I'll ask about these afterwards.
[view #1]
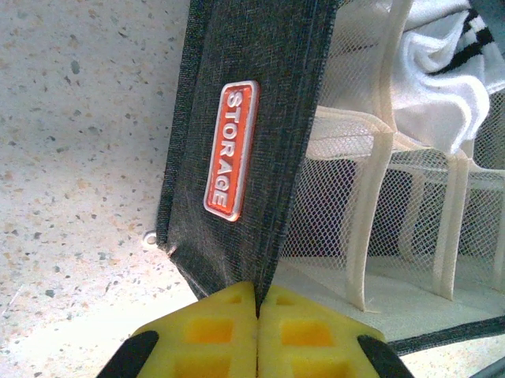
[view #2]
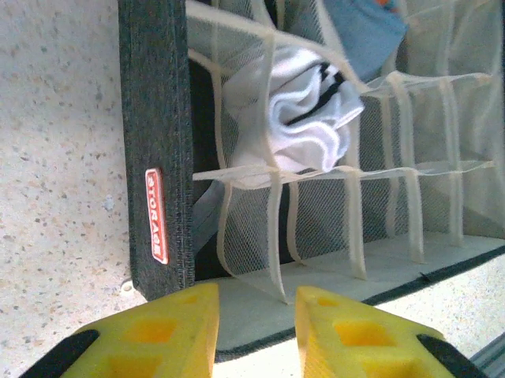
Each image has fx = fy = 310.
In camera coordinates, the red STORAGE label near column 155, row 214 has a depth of 14.8 centimeters.
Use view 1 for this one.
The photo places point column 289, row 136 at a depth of 8.1 centimeters.
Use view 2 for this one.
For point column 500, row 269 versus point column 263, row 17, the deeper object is point column 500, row 269.
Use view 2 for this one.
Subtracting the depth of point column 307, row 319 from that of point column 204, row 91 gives 15.8 centimeters.
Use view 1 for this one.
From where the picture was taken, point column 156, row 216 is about 16.3 centimeters away.
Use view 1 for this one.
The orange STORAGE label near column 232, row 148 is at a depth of 10.2 centimeters.
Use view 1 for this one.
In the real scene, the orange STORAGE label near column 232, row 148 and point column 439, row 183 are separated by 15.9 centimeters, point to point.
